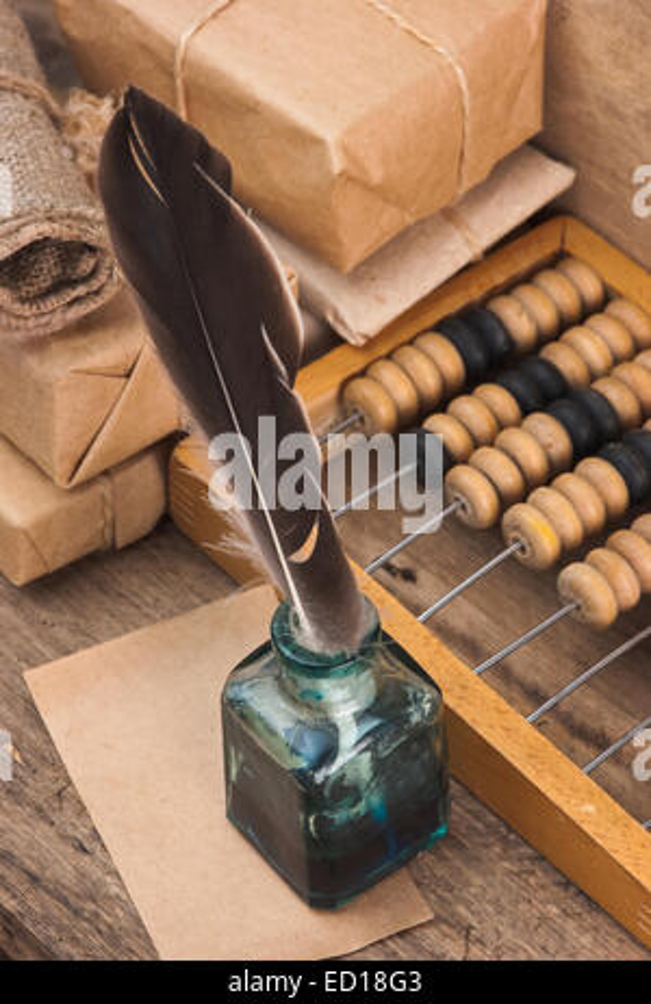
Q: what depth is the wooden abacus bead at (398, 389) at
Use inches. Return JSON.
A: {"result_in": 30}
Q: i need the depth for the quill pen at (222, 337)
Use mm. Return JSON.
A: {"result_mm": 597}
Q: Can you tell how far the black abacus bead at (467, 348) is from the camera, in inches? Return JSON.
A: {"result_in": 30}
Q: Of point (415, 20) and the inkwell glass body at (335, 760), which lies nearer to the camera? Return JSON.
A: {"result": "inkwell glass body at (335, 760)"}
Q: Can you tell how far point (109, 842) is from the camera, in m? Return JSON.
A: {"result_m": 0.67}
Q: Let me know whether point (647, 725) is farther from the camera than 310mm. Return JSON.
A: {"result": true}
